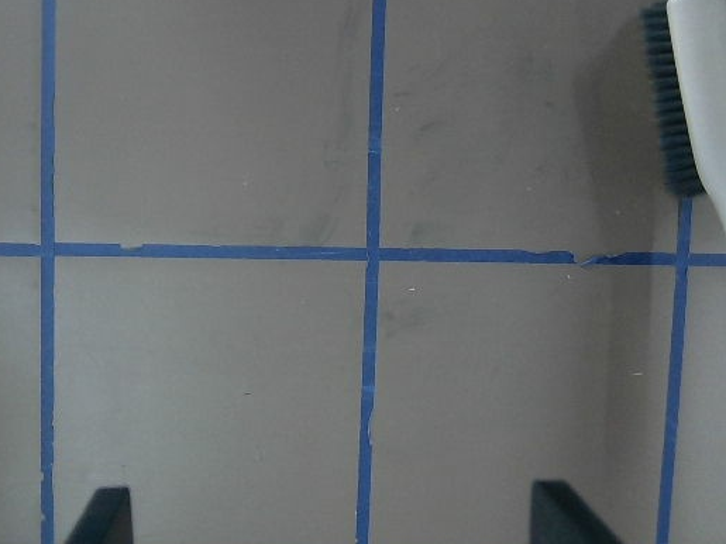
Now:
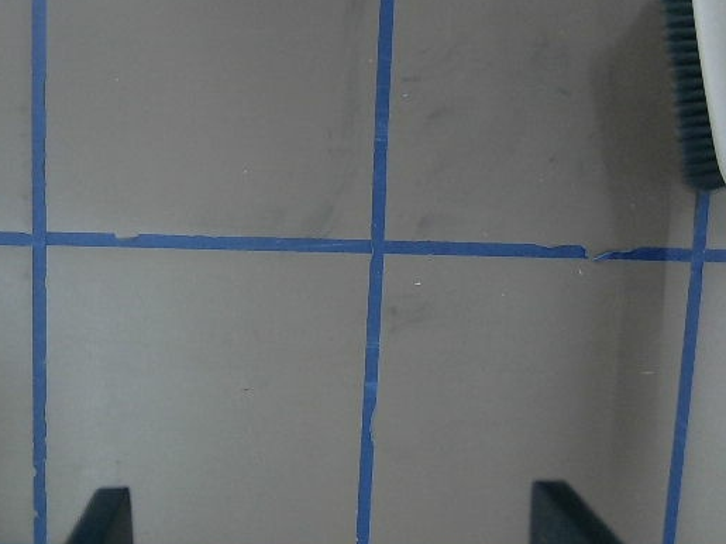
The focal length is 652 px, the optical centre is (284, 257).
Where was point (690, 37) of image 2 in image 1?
[667, 51]
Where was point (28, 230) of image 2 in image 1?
[37, 241]
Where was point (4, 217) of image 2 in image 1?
[14, 229]
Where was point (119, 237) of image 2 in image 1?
[124, 247]
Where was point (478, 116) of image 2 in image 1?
[467, 128]
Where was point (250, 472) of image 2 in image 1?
[252, 475]
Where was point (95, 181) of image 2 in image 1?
[101, 193]
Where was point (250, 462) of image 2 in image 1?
[252, 465]
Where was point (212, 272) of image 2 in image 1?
[213, 280]
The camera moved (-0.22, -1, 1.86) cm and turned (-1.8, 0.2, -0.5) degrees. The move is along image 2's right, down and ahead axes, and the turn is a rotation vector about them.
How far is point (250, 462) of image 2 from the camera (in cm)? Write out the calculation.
In image 1: (252, 465)
Lens distortion: small
Without the rotation = (252, 465) rotated by (1.8, -0.2, 0.5) degrees = (248, 442)
Disparity in y = 442 - 462 = -20 px
Pixels from centre = 442 - 257 = 185 px
Depth = (focal length * move down - pixels from centre * move ahead) / disparity = (652 * (-1) - 185 * 1.86) / (-20) = (-652 - 344.1) / (-20) = -996.1 / (-20) = 49.8 cm
